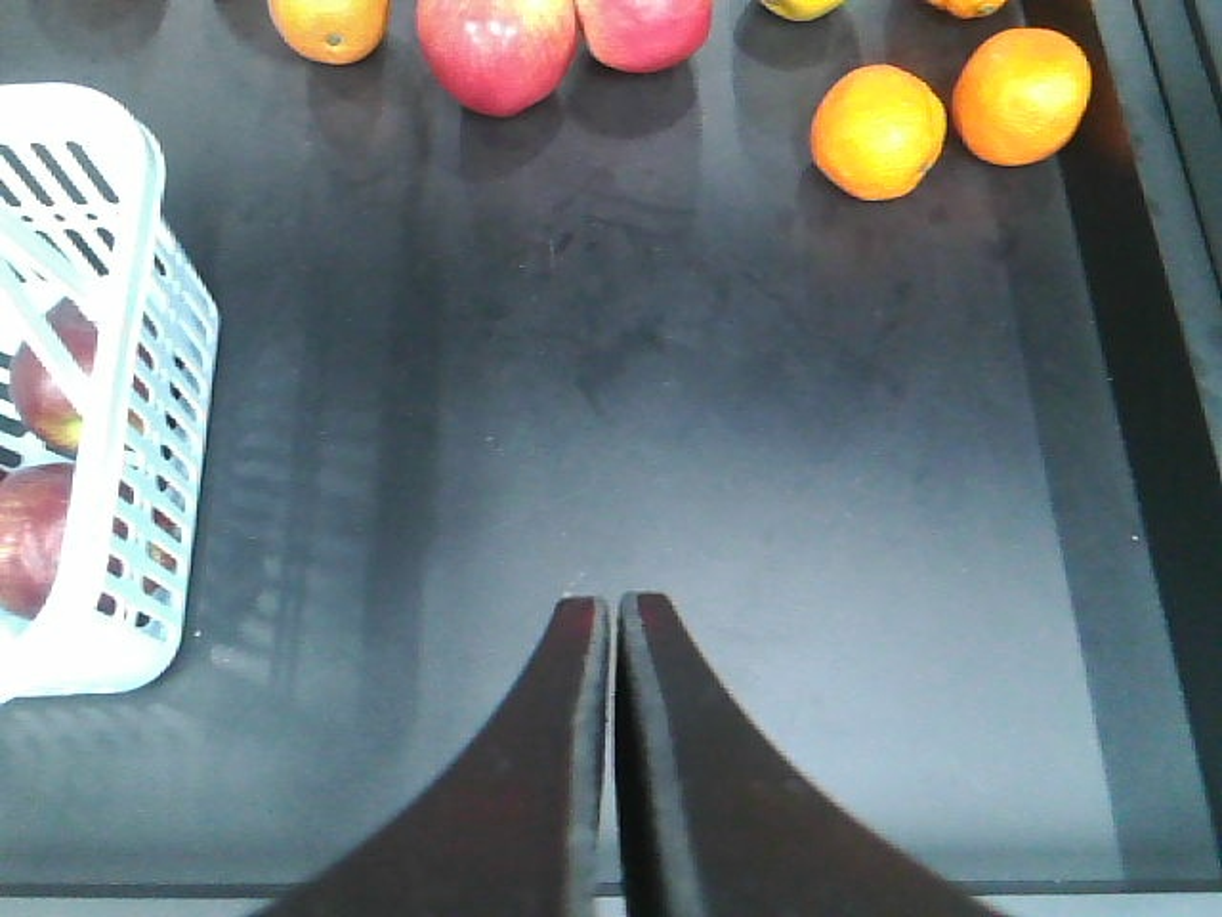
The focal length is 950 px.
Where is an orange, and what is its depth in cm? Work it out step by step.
Pixel: (1020, 96)
Edges: (965, 67), (1078, 124)
Size in pixels = sqrt((1078 - 965)**2 + (124 - 67)**2) = 127 px
Real size ~ 7.0 cm
Depth = focal length * real size / size in pixels = 950 * 7.0 / 127 = 52.4 cm
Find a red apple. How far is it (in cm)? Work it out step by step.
Pixel: (499, 56)
Edges: (426, 58), (571, 58)
Size in pixels = 571 - 426 = 145 px
Real size ~ 8.6 cm
Depth = focal length * real size / size in pixels = 950 * 8.6 / 145 = 56.3 cm
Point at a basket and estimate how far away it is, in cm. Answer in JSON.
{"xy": [86, 237], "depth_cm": 49.5}
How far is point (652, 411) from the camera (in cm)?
52.8
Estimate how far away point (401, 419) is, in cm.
52.8
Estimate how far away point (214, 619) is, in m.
0.486
